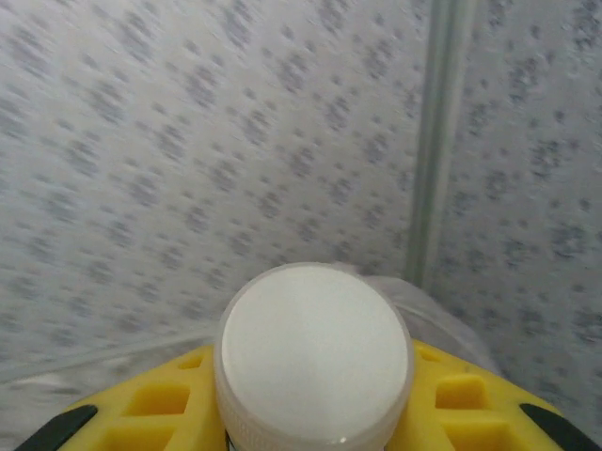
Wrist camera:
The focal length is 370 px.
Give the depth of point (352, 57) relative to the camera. 48 cm
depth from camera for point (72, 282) 59 cm
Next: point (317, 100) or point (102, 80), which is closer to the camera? Point (102, 80)
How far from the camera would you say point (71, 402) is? 59 cm
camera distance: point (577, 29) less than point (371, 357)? No
